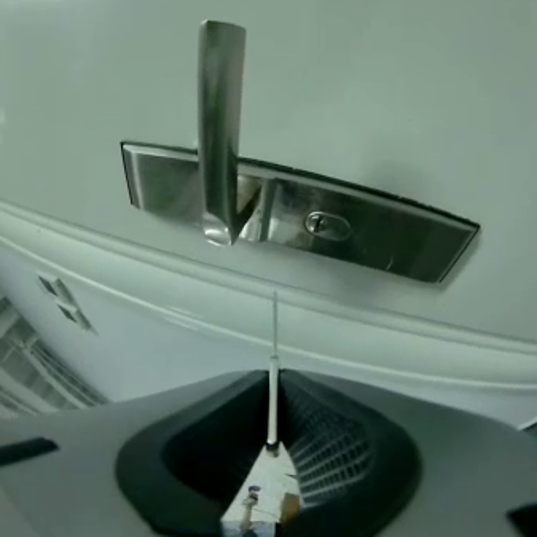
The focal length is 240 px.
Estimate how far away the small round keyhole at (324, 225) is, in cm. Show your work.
Physical span ≈ 4.2 cm
Opposite edges: (303, 220), (351, 233)
Apparent span = √((351 − 303)² + (233 − 220)²) = 50 px
Depth = focal length × physical span ÷ apparent span = 240 × 4.2 ÷ 50 = 20.2 cm
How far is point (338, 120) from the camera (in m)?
0.15
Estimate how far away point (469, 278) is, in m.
0.20
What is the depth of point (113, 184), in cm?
23.2
